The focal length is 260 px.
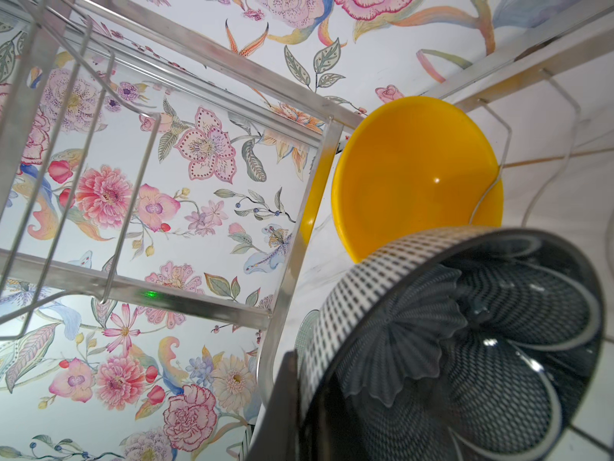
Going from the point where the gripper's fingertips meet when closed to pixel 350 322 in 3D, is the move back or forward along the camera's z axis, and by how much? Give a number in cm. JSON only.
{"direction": "back", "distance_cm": 3.0}

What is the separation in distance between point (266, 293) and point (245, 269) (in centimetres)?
8.6

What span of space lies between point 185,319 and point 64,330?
9.83 inches

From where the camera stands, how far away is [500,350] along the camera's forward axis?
0.119 metres

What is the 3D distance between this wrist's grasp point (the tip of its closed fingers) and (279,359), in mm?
130

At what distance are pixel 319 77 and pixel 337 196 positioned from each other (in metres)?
0.393

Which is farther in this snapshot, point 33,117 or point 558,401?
point 33,117

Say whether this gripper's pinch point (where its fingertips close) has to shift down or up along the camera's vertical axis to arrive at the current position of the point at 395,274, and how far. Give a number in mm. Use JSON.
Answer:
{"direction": "up", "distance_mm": 36}

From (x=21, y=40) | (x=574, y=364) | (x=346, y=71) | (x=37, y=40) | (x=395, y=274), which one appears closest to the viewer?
(x=395, y=274)

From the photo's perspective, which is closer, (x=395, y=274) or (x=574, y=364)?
(x=395, y=274)

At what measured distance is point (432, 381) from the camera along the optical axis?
0.126m

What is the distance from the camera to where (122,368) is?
62.0 centimetres

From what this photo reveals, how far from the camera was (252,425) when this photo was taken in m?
0.716

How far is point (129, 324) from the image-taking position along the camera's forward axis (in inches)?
24.23

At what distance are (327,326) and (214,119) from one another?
2.197ft

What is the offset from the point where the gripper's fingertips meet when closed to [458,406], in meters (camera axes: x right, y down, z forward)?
(0.072, 0.029, 0.025)

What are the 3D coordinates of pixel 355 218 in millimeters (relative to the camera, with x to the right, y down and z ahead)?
(27, -7, 145)

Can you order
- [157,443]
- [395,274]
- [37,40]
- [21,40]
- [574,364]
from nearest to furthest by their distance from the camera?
1. [395,274]
2. [574,364]
3. [37,40]
4. [21,40]
5. [157,443]

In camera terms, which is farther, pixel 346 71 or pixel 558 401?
pixel 346 71

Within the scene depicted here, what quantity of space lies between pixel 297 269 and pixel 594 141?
0.211 m

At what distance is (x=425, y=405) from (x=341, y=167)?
114 mm

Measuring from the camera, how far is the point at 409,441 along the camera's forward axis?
115 millimetres

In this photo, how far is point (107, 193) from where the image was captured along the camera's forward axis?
57.8 cm

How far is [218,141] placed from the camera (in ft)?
2.091

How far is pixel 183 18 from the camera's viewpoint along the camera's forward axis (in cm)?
41.1

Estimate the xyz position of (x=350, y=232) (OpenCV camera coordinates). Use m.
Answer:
(0.024, 0.001, 0.139)

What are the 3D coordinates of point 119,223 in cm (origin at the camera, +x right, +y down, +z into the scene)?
(-43.4, -1.8, 59.1)
